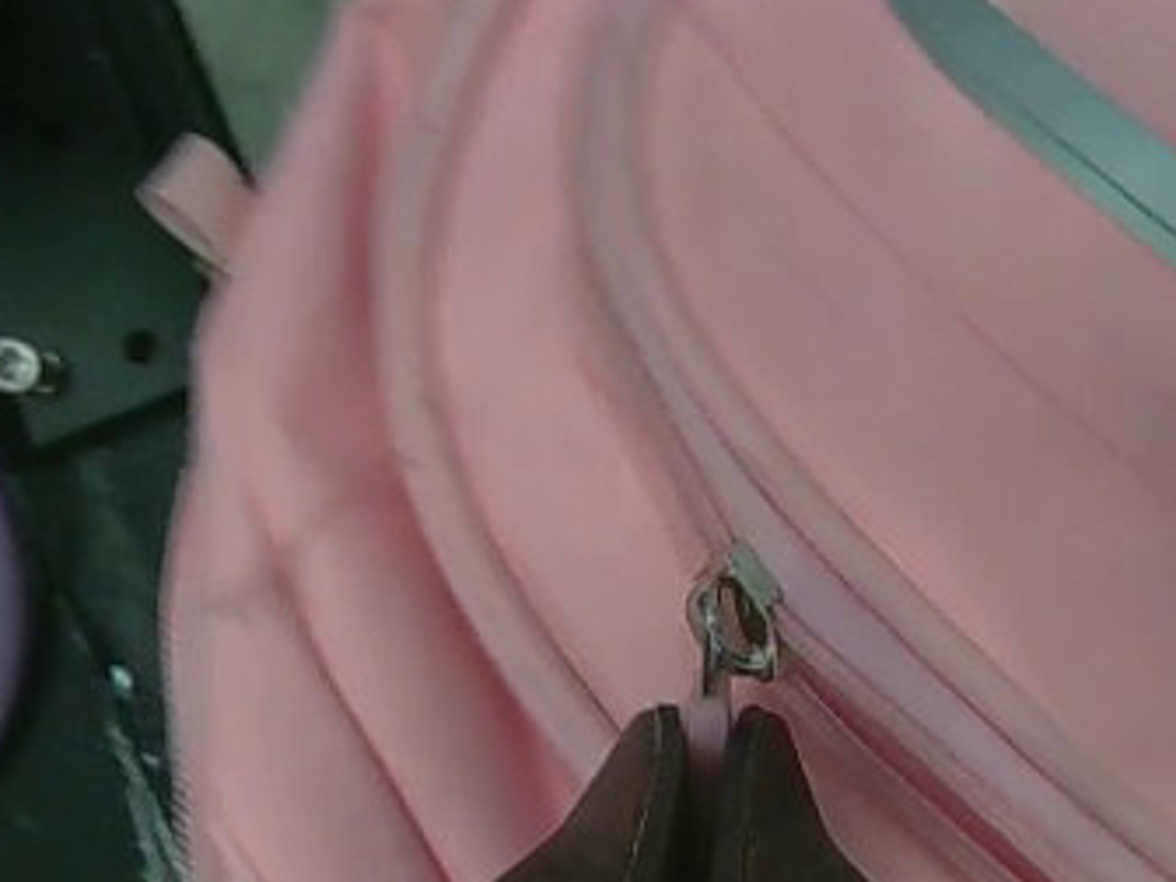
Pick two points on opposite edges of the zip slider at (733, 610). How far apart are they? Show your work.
Actual span ~ 1.4 cm
Opposite edges: (733, 547), (733, 677)
Span in the image = 677 - 547 = 130 px
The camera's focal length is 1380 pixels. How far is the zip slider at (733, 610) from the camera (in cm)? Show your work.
Distance from the camera = focal length * actual span / span in the image = 1380 * 1.4 / 130 = 14.9 cm
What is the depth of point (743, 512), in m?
0.15
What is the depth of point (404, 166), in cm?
15.8
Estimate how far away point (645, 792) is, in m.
0.12
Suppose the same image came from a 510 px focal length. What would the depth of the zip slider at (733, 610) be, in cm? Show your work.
Distance from the camera = focal length * actual span / span in the image = 510 * 1.4 / 130 = 5.5 cm
